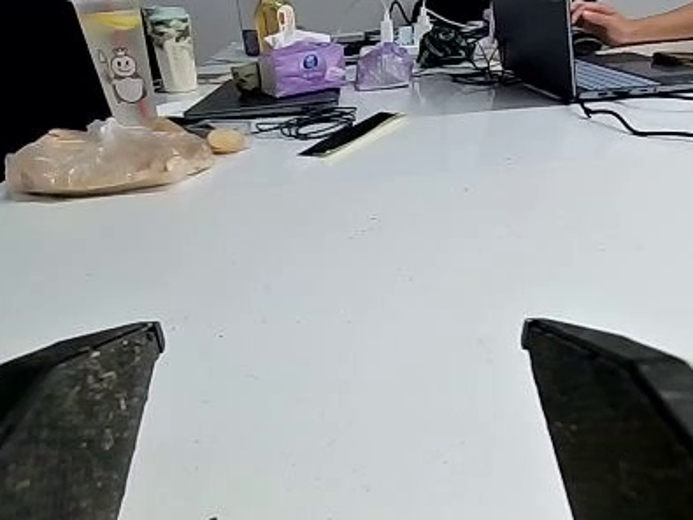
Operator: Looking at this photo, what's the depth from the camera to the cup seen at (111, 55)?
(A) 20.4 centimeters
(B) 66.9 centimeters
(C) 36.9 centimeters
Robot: B
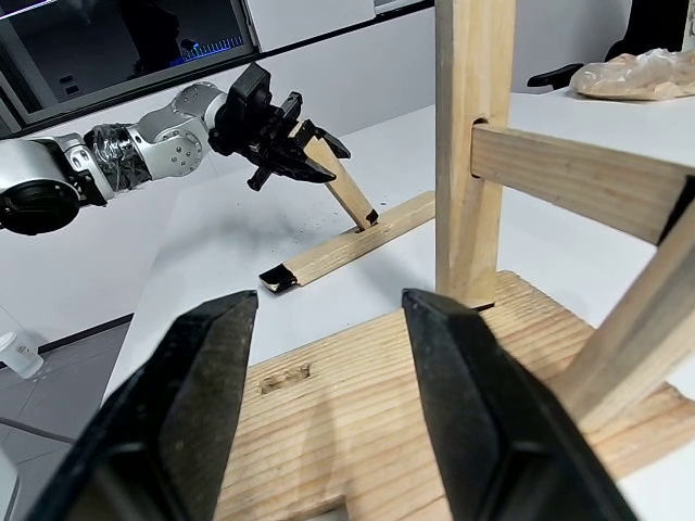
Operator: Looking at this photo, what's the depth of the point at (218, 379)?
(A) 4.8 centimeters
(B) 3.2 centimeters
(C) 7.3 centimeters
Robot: C
